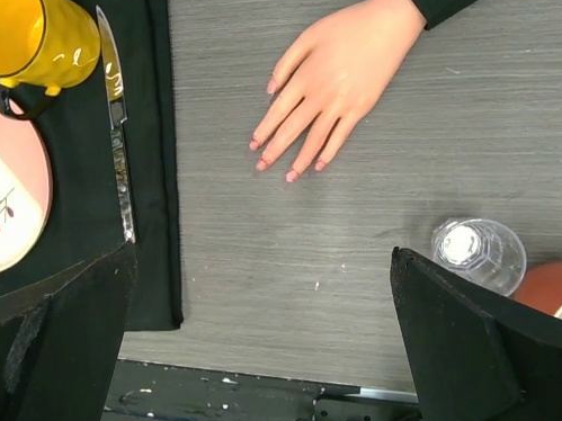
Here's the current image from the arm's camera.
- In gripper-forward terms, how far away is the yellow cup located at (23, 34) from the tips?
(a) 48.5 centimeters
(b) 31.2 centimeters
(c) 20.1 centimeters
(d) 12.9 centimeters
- b
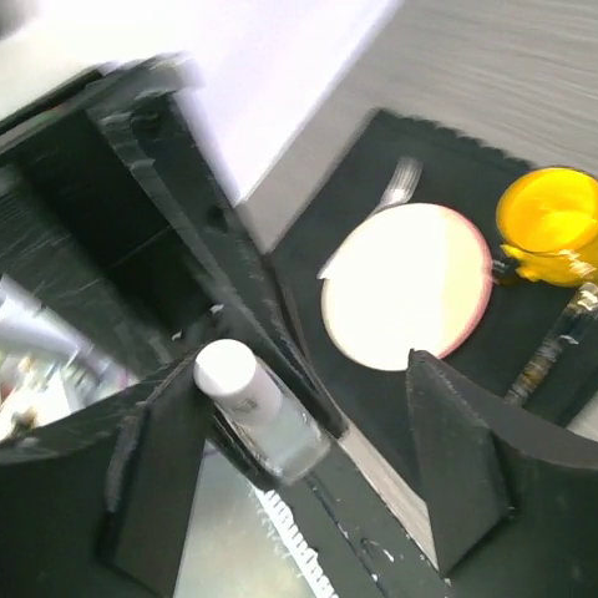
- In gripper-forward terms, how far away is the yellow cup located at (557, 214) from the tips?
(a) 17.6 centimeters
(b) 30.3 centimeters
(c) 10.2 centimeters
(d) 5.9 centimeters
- b
